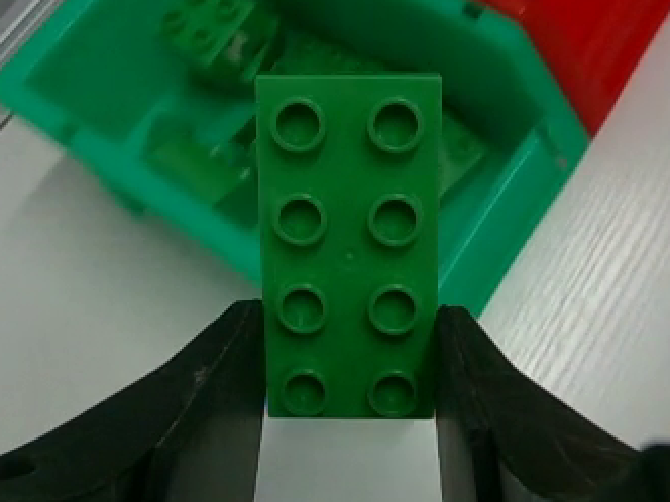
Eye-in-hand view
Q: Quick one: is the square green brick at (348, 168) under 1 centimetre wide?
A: nope
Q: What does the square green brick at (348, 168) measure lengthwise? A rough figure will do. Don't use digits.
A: six centimetres
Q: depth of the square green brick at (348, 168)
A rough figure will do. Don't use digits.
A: fourteen centimetres
